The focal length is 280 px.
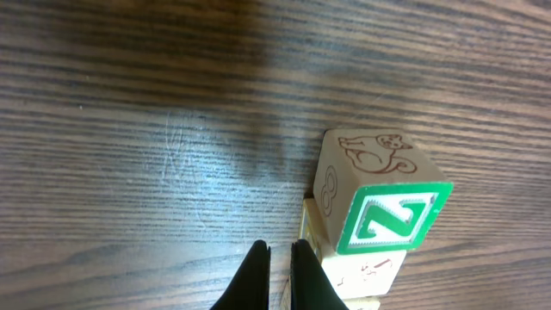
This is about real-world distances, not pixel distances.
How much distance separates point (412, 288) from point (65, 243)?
0.617ft

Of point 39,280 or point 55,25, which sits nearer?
point 55,25

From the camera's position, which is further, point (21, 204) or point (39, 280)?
point (39, 280)

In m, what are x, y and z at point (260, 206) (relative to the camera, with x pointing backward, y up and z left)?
(-0.115, -0.021, 0.007)

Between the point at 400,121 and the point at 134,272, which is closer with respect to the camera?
the point at 400,121

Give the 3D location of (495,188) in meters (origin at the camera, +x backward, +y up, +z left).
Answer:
(-0.129, -0.015, -0.102)

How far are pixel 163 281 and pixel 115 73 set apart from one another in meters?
0.103

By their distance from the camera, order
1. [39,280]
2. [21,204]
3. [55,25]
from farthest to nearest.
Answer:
1. [39,280]
2. [21,204]
3. [55,25]

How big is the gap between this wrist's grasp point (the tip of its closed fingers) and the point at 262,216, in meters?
0.026

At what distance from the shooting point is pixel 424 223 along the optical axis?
0.086 meters

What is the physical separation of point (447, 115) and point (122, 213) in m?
0.128

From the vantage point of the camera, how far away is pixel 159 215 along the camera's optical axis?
0.364 ft

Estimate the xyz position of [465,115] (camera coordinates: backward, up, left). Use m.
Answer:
(-0.103, 0.015, -0.070)

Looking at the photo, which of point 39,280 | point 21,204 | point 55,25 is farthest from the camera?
point 39,280

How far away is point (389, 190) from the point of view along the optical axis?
77 millimetres

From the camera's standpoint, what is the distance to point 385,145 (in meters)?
0.092

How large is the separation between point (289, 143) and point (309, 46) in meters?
0.033

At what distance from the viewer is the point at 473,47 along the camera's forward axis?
8.8 cm

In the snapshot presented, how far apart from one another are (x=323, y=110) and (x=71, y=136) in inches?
3.18

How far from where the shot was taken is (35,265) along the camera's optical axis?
0.387 feet

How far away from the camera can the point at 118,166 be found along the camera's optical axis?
0.096m

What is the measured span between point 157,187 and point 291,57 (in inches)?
2.61

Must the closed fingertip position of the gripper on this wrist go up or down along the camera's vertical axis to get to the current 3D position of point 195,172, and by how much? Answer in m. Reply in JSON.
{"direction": "up", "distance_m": 0.028}

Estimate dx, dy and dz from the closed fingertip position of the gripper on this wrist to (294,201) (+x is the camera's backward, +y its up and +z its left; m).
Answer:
(-0.021, 0.015, -0.008)

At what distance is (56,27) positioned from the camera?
0.230 ft

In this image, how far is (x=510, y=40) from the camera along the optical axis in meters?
0.088

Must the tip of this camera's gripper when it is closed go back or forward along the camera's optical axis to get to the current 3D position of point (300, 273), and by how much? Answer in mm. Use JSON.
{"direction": "back", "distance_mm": 25}
